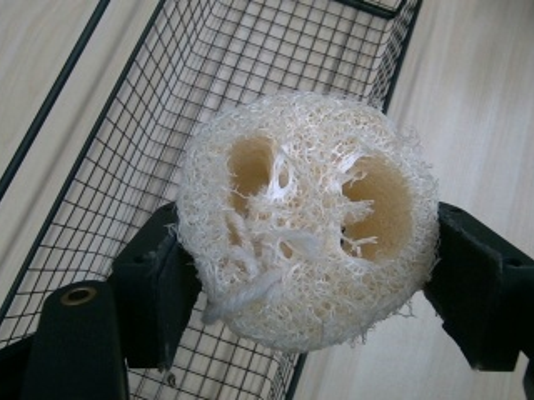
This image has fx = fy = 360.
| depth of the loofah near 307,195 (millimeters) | 80 |
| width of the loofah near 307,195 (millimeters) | 59 |
